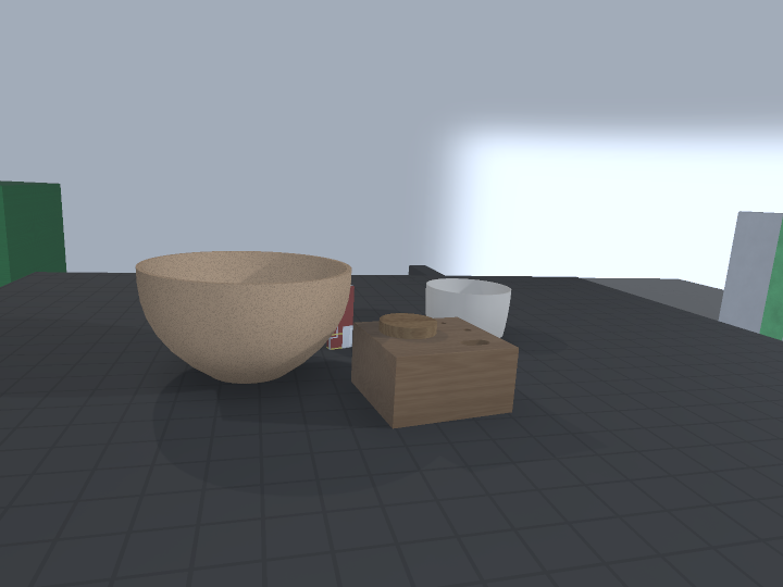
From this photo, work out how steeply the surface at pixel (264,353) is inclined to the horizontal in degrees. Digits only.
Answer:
56
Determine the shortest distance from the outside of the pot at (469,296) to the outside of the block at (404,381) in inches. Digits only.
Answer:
4.3
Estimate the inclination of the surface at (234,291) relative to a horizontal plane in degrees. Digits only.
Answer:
89
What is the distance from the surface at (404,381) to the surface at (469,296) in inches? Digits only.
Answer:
9.9
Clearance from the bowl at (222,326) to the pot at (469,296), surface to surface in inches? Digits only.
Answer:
5.9
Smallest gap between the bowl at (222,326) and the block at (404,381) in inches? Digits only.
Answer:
0.5
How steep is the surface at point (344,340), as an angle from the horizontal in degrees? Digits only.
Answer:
90
